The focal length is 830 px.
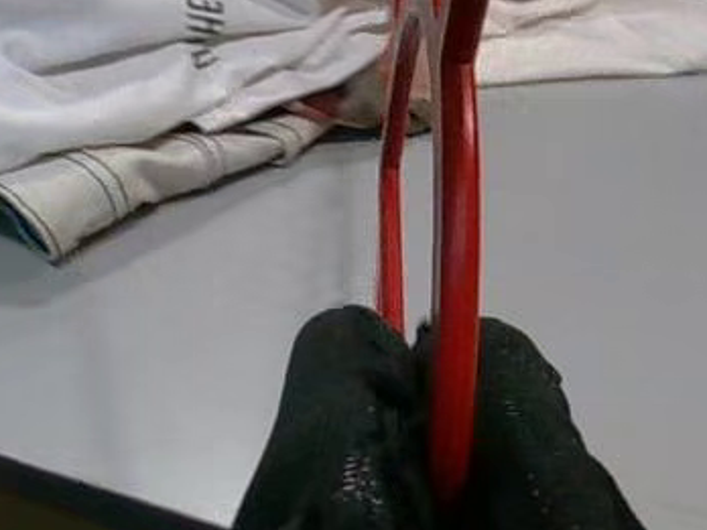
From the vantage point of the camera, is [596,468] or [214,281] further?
[214,281]

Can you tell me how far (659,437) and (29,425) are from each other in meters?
0.179

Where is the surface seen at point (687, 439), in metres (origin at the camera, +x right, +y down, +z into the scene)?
(0.094, 0.050, 0.231)

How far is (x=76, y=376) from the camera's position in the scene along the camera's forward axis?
0.819 feet

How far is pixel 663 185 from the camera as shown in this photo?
0.359m

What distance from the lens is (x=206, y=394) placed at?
24.3 cm

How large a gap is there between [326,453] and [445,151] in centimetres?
2.9

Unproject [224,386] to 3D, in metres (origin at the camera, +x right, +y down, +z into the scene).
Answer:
(-0.039, 0.037, 0.247)

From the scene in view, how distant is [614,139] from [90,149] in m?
0.246

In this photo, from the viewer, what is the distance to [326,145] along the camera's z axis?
387 millimetres

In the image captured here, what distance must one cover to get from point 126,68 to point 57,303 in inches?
3.96

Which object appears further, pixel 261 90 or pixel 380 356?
pixel 261 90

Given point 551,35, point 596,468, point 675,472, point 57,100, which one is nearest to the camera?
point 596,468

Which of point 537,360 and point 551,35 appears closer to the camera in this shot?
point 537,360

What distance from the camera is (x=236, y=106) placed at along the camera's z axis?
1.121 ft

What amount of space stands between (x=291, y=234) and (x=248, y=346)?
0.070 meters

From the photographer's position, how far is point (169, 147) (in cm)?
32.5

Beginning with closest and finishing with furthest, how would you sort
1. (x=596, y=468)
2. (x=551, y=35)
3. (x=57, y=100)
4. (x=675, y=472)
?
(x=596, y=468)
(x=675, y=472)
(x=57, y=100)
(x=551, y=35)

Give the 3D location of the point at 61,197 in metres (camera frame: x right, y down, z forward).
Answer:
(-0.103, -0.023, 0.286)

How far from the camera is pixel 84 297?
283 mm

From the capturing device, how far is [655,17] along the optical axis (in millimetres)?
538

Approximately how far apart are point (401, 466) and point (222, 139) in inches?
11.38

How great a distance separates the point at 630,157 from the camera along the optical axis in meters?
0.382
